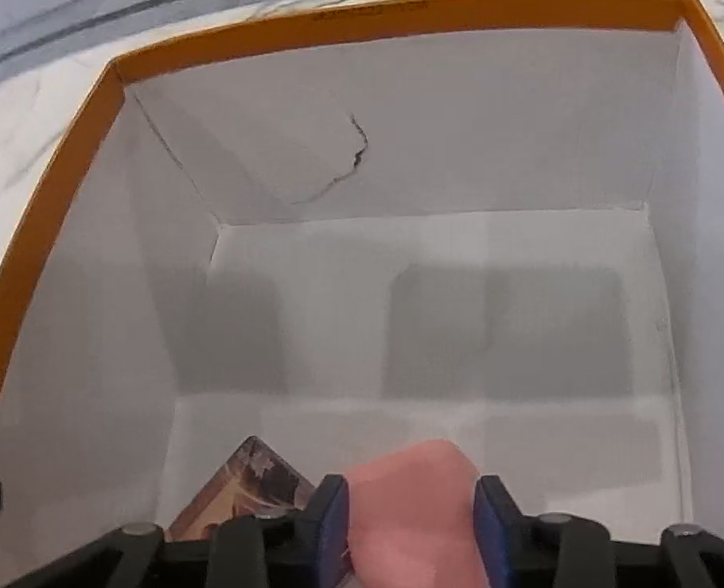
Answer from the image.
The picture-printed flat box at (243, 487) to the surface at (570, 475), how far? Use cm.
Answer: 11.7
Find the difference in distance from the camera, the surface at (130, 33) versus the surface at (235, 378). Use cm.
Answer: 110.4
Can you tell how far the picture-printed flat box at (243, 487) is from the camera? Use cm.
Answer: 19.7
